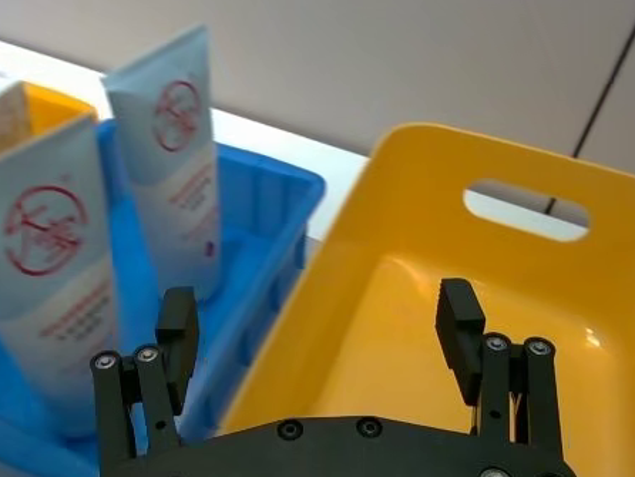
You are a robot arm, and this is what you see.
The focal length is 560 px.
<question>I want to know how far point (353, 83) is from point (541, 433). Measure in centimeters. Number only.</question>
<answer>39.0</answer>
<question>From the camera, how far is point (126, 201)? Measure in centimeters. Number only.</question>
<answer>44.3</answer>
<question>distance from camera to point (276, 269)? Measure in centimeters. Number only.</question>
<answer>32.4</answer>
